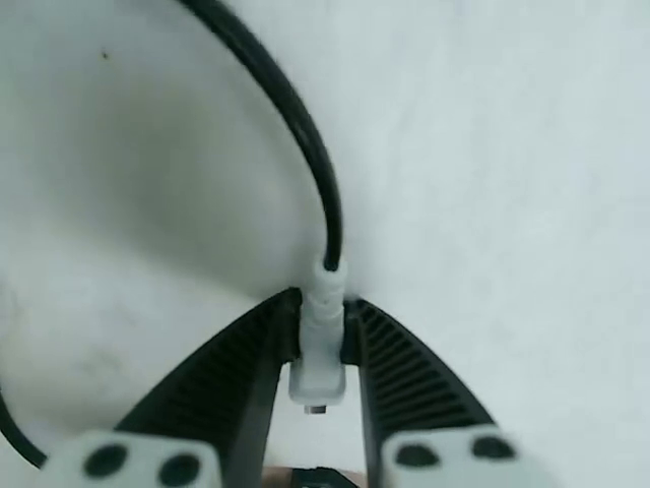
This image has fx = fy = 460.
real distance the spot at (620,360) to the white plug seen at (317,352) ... 9 cm
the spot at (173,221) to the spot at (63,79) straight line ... 4 cm
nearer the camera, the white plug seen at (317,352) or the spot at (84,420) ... The white plug seen at (317,352)
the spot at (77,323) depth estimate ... 14 cm
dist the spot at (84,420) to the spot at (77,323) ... 6 cm
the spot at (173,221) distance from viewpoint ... 11 cm
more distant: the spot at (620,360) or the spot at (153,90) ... The spot at (620,360)
